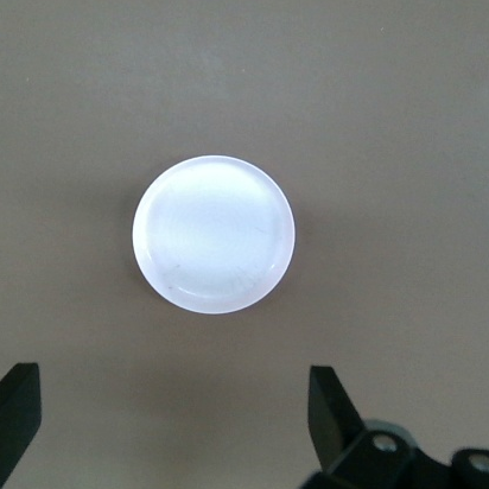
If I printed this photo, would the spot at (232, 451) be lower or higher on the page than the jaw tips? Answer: Lower.
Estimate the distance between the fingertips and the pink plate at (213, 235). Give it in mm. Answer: 370 mm.
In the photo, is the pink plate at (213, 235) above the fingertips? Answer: Yes.
